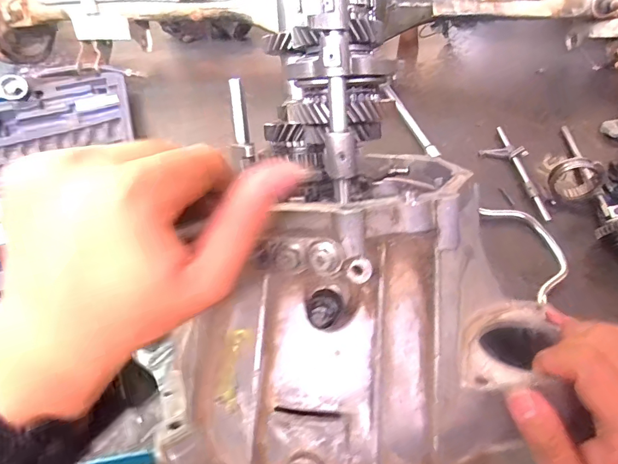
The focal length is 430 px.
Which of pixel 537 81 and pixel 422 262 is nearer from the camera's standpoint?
pixel 422 262

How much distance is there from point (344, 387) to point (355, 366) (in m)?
0.013

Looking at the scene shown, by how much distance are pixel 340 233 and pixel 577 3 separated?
0.741 m

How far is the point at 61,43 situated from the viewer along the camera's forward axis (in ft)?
3.093

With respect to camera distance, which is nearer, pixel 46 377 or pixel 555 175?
pixel 46 377

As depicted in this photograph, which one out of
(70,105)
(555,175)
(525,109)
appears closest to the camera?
(555,175)

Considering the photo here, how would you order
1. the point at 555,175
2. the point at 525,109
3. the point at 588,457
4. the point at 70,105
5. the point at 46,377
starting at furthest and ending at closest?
1. the point at 525,109
2. the point at 70,105
3. the point at 555,175
4. the point at 588,457
5. the point at 46,377

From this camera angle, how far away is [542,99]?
0.820 meters

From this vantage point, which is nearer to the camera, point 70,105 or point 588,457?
point 588,457

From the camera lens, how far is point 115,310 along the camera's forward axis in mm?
186

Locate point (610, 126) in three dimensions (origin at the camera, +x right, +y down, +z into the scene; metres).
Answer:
(0.511, -0.177, 0.657)

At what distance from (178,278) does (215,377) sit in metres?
0.133

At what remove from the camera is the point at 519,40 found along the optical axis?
0.862 meters

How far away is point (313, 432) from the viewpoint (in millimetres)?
250

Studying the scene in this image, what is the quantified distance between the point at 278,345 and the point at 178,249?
114 millimetres

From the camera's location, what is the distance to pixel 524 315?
1.059 feet

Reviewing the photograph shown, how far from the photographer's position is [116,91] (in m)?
0.770

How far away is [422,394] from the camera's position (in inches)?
10.01

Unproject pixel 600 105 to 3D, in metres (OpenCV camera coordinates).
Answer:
(0.580, -0.250, 0.768)

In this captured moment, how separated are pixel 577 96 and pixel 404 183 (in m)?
0.669

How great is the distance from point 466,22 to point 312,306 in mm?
966

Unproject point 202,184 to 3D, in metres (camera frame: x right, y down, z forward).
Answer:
(-0.045, -0.022, 0.192)

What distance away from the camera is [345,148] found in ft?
0.894
